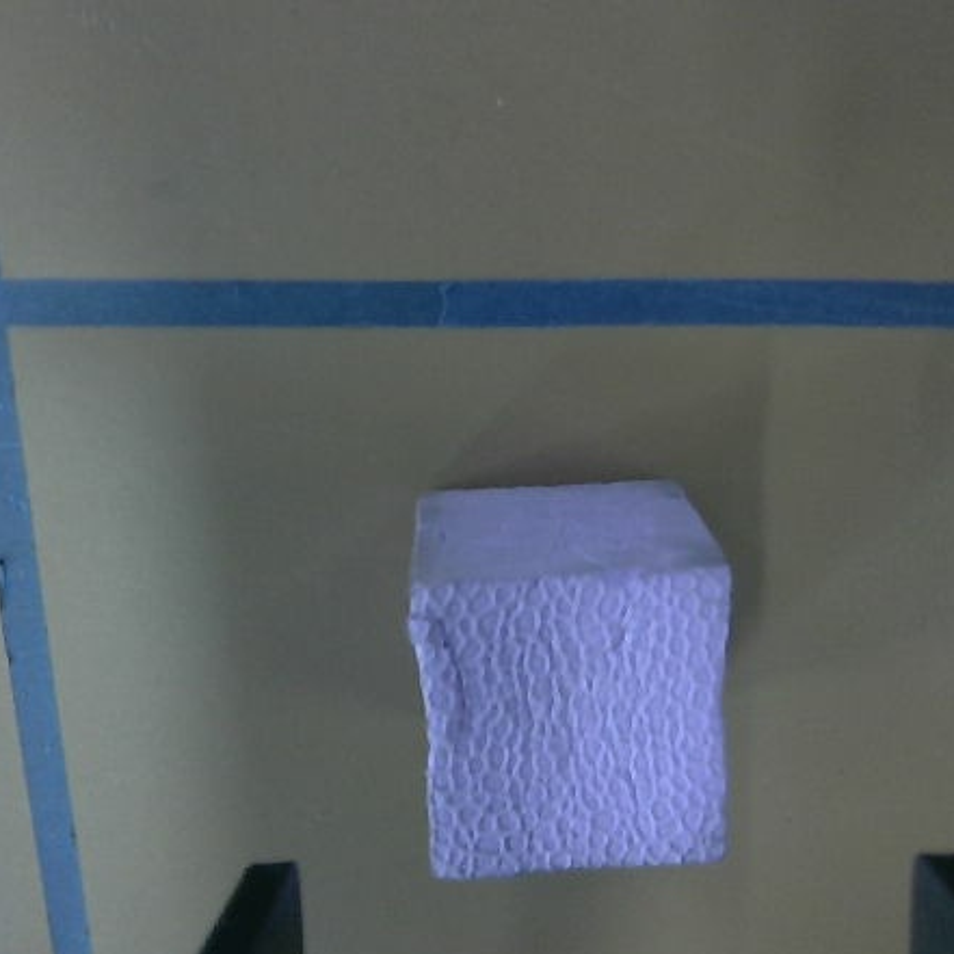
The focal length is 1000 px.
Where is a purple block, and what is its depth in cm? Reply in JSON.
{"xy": [570, 606], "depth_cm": 17.1}
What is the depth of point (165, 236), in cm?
20.8
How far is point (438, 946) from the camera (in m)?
0.264
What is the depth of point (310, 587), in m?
0.233
